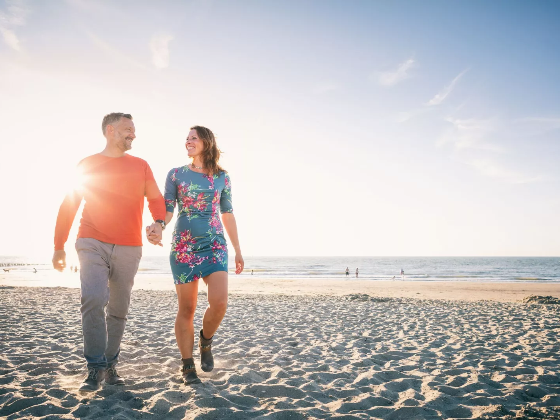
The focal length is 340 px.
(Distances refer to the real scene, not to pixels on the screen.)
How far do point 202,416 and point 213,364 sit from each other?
118 centimetres

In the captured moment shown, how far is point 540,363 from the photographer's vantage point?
3995 millimetres

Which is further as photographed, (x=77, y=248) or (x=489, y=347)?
(x=489, y=347)

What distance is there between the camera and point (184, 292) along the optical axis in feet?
10.0

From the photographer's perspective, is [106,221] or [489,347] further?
[489,347]

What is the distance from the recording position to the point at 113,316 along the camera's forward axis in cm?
304

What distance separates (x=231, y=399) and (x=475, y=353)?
3508 mm

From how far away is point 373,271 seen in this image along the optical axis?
52.2 m

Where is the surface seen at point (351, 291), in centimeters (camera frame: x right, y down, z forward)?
(426, 490, 2008)

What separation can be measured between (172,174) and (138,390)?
6.39 feet

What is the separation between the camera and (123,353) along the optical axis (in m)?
4.19

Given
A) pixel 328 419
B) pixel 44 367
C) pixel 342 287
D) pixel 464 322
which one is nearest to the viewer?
pixel 328 419

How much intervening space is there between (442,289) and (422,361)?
831 inches

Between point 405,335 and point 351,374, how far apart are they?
2.56 metres

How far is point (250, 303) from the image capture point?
1082 cm

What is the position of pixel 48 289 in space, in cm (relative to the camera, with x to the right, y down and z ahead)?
(-1025, 350, 1482)

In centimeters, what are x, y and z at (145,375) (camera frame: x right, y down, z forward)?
(-135, 165, 335)

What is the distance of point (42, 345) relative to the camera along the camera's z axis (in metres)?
4.45

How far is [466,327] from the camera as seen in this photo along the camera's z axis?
6.62 meters

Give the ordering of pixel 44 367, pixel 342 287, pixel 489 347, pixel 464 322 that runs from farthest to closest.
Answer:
pixel 342 287, pixel 464 322, pixel 489 347, pixel 44 367

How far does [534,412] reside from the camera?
2.57 m

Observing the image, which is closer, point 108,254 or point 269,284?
point 108,254

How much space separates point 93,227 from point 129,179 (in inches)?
20.6
